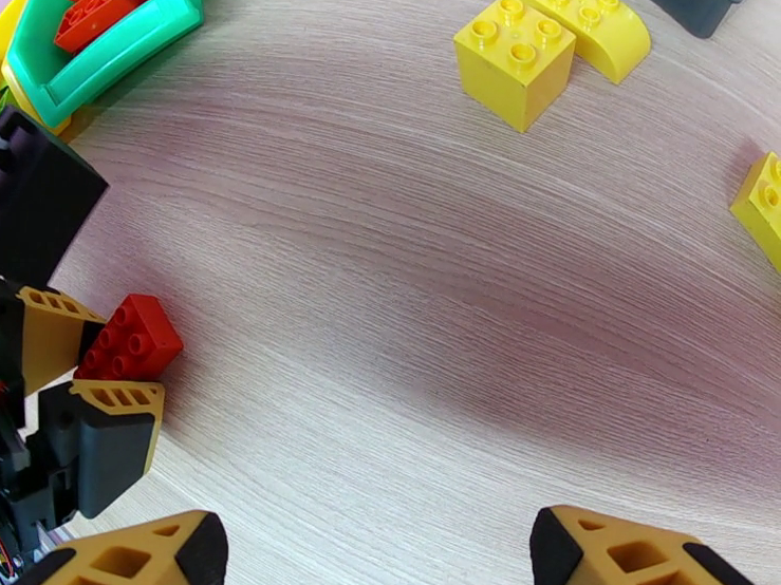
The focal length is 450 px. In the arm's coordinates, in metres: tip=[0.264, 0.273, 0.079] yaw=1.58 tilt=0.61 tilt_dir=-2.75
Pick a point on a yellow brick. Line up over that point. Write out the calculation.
Yellow brick: pixel (515, 52)
Going straight down, the gripper lands at: (428, 461)
Offset right in the image ≈ 0.039 m
Offset up in the image ≈ 0.137 m
Image right, in the arm's axes = (cos(yaw), sin(yaw)) = (cos(1.58), sin(1.58)) = (-0.009, 1.000)
Image up, in the arm's axes = (-sin(yaw), cos(yaw)) = (-1.000, -0.009)
Move = offset right · image right + offset up · image up = 0.039 · (-0.009, 1.000) + 0.137 · (-1.000, -0.009) = (-0.137, 0.038) m
Target = tip + move = (0.264, 0.273) + (-0.137, 0.038) = (0.127, 0.311) m
Length of the move = √((-0.137)² + 0.038²) = 0.142 m
Lined up already (within 0.02 m)? 0.142 ≥ 0.02, so no
